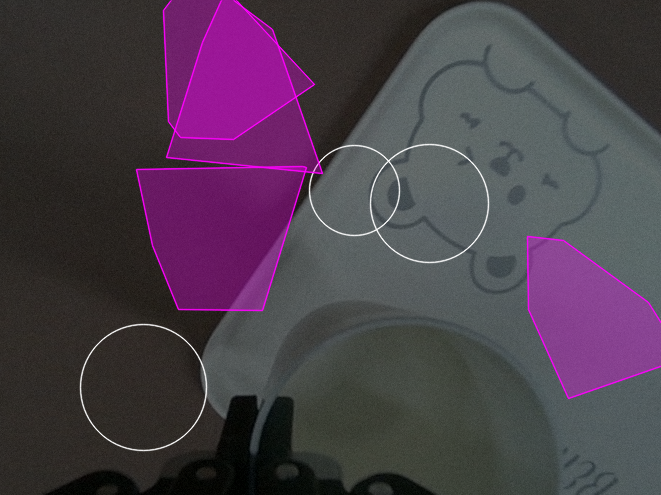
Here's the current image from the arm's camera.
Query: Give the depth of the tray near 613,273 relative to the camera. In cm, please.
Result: Approximately 29.0 cm
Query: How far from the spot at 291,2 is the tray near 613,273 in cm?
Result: Approximately 20.3 cm
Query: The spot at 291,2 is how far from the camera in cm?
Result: Approximately 23.1 cm
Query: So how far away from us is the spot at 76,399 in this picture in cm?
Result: Approximately 25.9 cm
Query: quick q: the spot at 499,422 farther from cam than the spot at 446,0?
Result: Nope
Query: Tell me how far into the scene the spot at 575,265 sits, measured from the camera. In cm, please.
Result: Approximately 28.5 cm
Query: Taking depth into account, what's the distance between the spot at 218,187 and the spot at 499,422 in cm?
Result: Approximately 14.5 cm
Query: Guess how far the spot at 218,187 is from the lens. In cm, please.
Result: Approximately 24.6 cm
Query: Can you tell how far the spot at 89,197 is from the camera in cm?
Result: Approximately 23.7 cm
